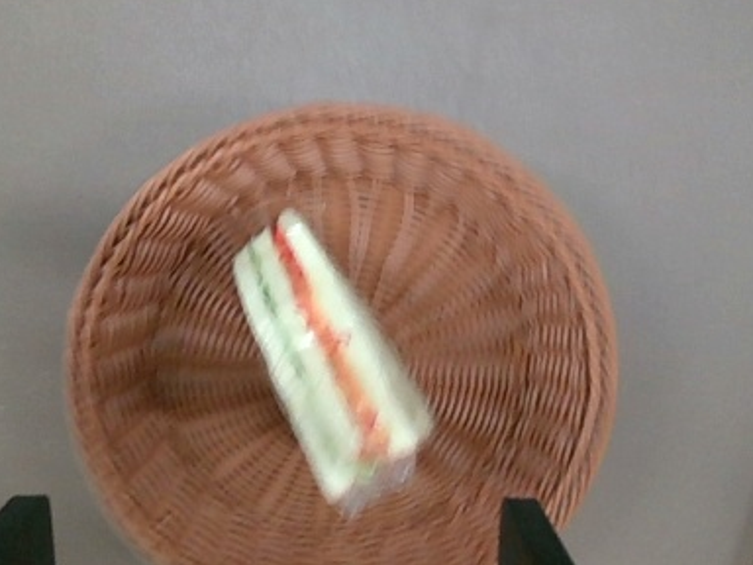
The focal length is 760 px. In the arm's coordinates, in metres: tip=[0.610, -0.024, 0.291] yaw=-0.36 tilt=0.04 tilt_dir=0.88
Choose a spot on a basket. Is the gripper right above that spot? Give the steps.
Basket: pixel (475, 269)
Where the gripper would land: (306, 317)
Gap right in the picture: about 0.095 m
Gap up in the picture: about 0.011 m
Picture right, in the arm's axes = (cos(yaw), sin(yaw)) = (cos(-0.36), sin(-0.36)) = (0.936, -0.352)
Picture up, in the arm's axes = (-sin(yaw), cos(yaw)) = (0.352, 0.936)
Move = gap right * picture right + gap up * picture up = 0.095 * (0.936, -0.352) + 0.011 * (0.352, 0.936) = (0.093, -0.023) m
Target = tip + move = (0.610, -0.024) + (0.093, -0.023) = (0.703, -0.047) m
Length of the move = sqrt(0.093^2 + (-0.023)^2) = 0.096 m
Lined up (within 0.02 m)? 0.096 >= 0.02, so no
